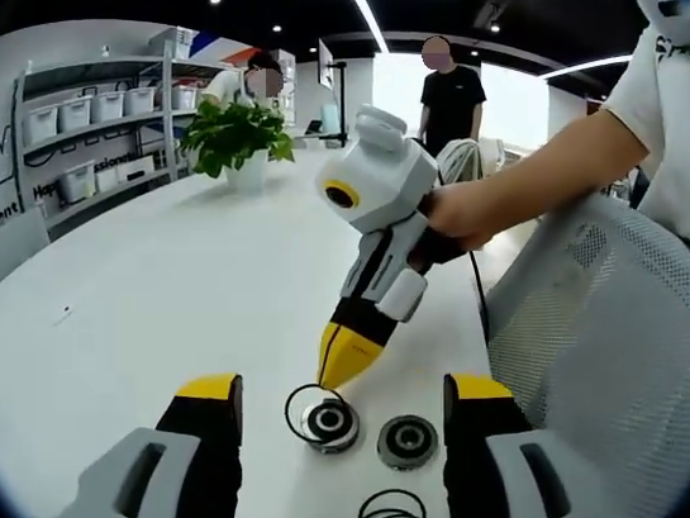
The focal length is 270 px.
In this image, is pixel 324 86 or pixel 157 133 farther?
pixel 157 133

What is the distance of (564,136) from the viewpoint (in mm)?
182

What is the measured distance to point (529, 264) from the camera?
9.87 inches

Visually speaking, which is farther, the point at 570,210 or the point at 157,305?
the point at 157,305

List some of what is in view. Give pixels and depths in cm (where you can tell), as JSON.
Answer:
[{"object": "metal wheel", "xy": [332, 426], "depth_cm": 16.1}, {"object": "thin black rubber ring", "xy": [299, 407]}]

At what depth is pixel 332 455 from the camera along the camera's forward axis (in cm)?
15.5

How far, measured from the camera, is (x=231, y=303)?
31.0 cm

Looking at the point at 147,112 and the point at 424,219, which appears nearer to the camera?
the point at 424,219

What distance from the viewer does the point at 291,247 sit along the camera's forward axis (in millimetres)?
444

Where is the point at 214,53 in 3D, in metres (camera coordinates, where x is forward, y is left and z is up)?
(2.634, 1.885, 2.887)

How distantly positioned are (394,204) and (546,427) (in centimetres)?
22.1

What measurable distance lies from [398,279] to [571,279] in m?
0.19

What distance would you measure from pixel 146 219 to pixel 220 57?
376.7cm

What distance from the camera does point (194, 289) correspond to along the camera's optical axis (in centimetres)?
33.1

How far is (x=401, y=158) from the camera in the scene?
6.78 inches

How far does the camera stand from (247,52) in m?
3.19

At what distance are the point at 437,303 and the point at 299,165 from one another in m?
1.08

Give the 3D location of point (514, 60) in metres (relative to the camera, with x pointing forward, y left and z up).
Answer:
(3.456, -3.373, 4.018)
